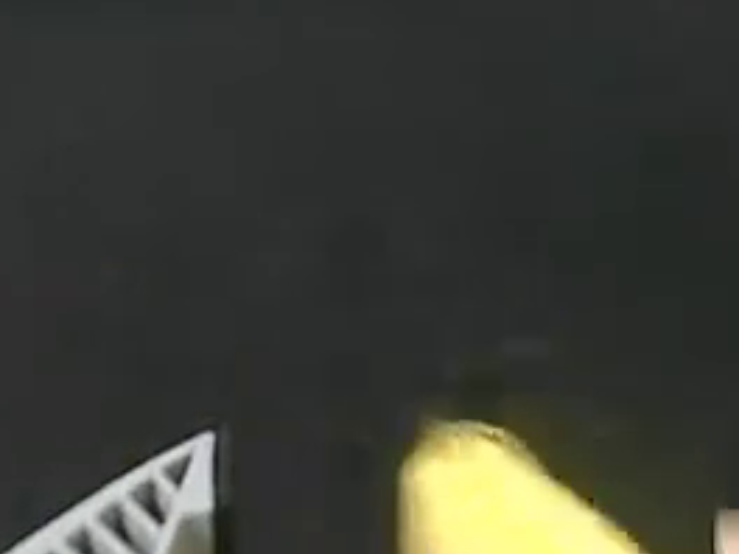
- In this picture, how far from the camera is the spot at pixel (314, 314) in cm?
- 27.0 cm
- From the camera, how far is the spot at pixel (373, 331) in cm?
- 26.5 cm
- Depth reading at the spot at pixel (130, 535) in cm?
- 11.4 cm
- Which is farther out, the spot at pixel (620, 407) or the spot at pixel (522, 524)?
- the spot at pixel (620, 407)
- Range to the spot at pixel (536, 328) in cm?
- 26.1 cm
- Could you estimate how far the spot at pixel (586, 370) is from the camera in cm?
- 25.2 cm
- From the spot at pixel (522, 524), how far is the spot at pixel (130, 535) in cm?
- 3.5 cm
